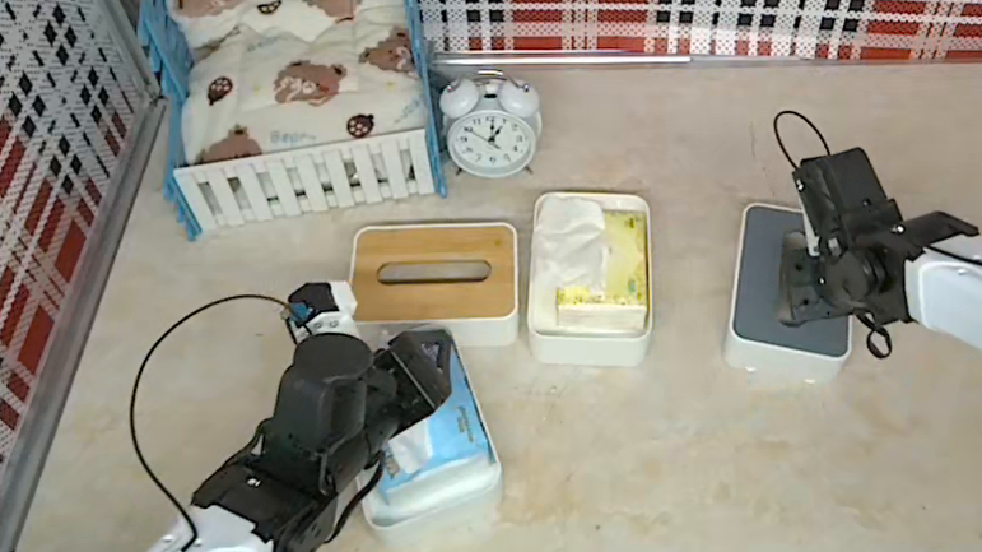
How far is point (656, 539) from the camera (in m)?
0.853
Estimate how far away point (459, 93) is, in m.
1.041
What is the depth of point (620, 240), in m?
0.996
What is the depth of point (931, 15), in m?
1.229
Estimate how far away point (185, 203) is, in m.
1.029
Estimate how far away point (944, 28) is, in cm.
123.4
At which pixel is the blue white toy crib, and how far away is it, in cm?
(293, 74), 109.1 cm
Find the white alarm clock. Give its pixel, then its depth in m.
(494, 121), 1.061 m
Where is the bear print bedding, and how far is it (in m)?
(288, 47), 1.133 m
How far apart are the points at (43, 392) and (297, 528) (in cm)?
52.9
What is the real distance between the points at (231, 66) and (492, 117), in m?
0.326
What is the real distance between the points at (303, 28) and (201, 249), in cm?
29.2
